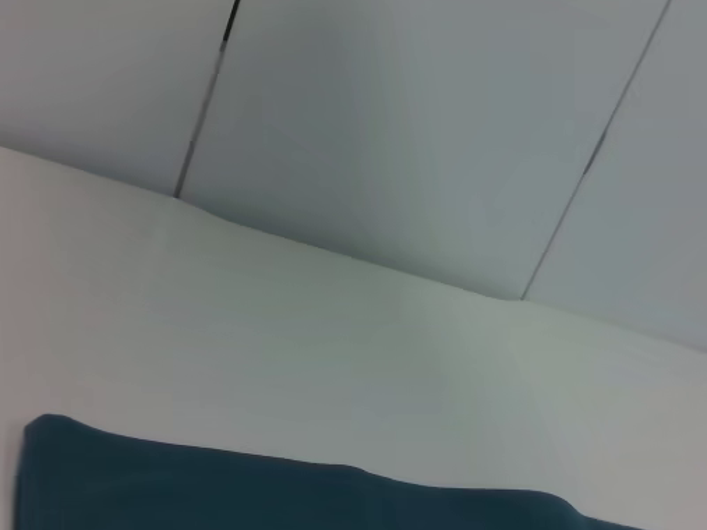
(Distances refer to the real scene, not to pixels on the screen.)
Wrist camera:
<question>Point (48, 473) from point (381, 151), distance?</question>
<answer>I get 539 mm.</answer>
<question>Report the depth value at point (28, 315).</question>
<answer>Approximately 518 mm.</answer>
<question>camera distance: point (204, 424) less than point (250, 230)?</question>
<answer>yes</answer>
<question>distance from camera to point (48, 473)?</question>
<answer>Maybe 390 mm.</answer>
